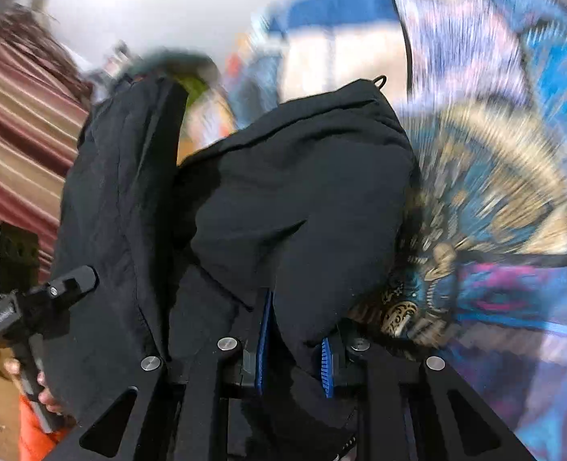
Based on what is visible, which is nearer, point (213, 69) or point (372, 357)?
point (372, 357)

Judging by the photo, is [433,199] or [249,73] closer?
[433,199]

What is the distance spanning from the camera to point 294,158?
130 mm

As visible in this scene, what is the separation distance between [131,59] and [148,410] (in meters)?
1.695

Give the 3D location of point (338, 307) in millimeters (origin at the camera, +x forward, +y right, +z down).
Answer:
(87, 20, 28)

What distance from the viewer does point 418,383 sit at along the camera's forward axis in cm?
5.9

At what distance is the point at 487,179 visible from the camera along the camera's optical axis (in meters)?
0.093

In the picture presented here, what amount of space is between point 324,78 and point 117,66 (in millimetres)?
1473

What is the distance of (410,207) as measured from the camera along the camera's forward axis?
12.3cm

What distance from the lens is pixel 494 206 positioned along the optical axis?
8.6 cm

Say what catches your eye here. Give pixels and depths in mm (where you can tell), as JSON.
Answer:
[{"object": "striped curtain", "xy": [17, 138]}, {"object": "patterned bedspread", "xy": [498, 231], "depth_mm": 82}]

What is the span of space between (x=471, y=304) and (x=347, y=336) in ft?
0.194

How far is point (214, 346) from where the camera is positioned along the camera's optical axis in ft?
0.251

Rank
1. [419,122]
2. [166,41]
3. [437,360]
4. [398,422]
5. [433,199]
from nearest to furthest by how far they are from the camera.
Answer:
[398,422] < [437,360] < [433,199] < [419,122] < [166,41]

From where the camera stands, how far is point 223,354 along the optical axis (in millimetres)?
72

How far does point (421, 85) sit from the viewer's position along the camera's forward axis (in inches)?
5.84

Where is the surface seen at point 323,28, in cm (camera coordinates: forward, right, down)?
(26.2, 5.4, -28.6)

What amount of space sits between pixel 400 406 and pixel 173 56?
60.47 inches
